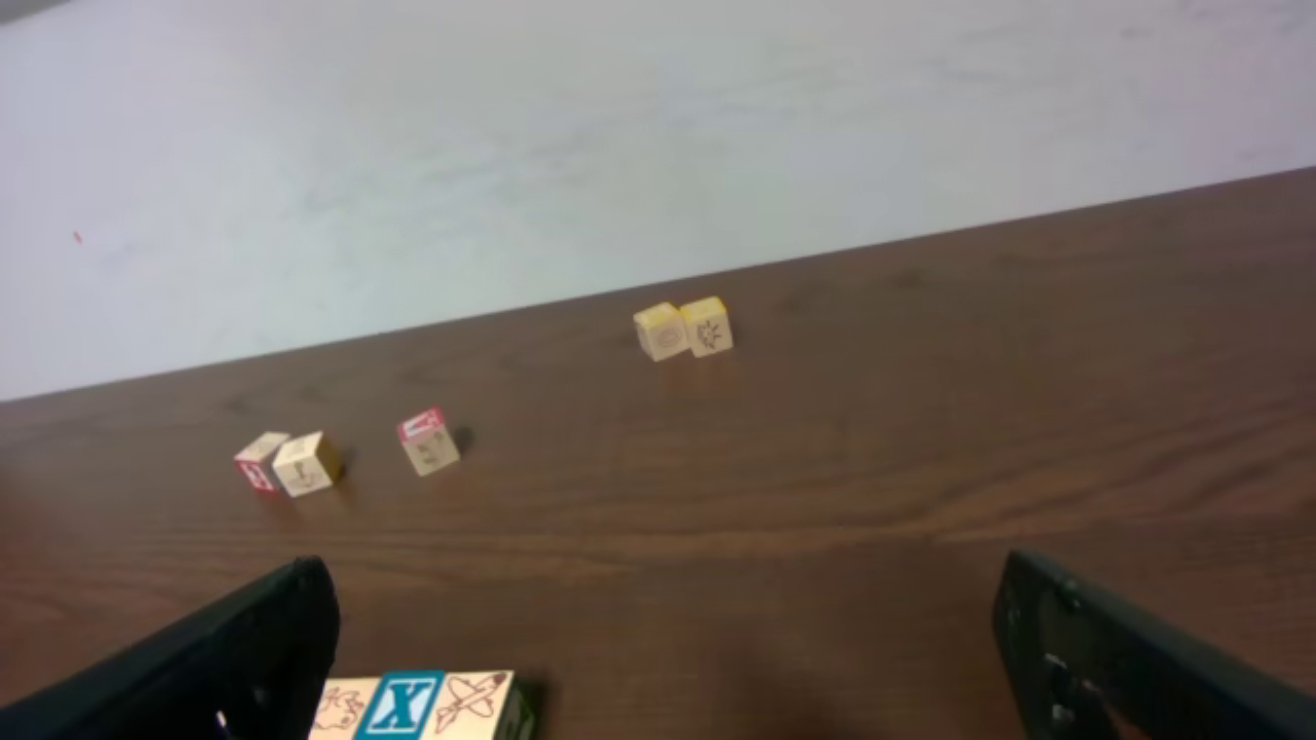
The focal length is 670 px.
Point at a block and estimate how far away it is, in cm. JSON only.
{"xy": [661, 327], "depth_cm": 48.5}
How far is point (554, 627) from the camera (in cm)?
31.2
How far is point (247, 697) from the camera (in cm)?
8.1
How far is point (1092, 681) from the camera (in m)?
0.071
